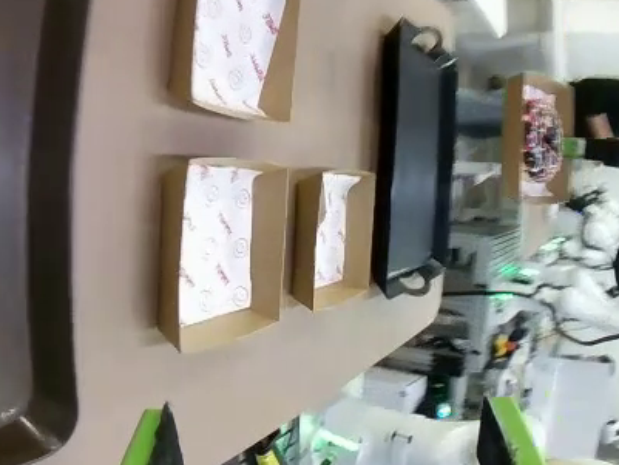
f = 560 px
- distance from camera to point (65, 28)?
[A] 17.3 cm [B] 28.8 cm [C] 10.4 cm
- [B] 28.8 cm
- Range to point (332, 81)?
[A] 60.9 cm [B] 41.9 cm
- [A] 60.9 cm
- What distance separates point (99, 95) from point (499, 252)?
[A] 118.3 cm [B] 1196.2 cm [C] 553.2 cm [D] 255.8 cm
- [D] 255.8 cm
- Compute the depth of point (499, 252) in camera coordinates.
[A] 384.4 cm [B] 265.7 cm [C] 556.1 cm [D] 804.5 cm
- [B] 265.7 cm
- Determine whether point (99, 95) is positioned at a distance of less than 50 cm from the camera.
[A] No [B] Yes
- [B] Yes
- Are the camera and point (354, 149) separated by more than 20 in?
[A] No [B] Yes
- [B] Yes
